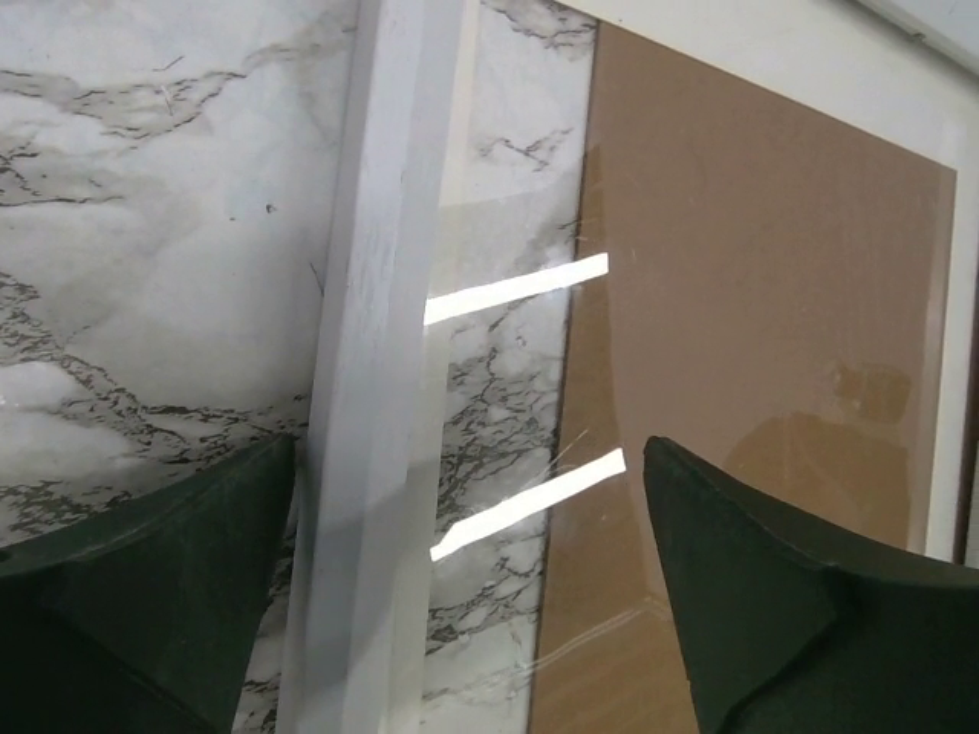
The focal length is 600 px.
Looking down the gripper's axis, the fingertips are behind the brown backing board at (759, 329) by 7.9 cm.
I need to move sideways to line up with the brown backing board at (759, 329), and the move is 10.9 cm right.
